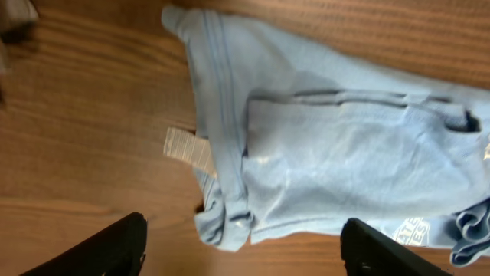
Judging from the image, the small pale tag is about 1.6 in long.
Relative to the camera, the small pale tag sits at a depth of 7.8 in.
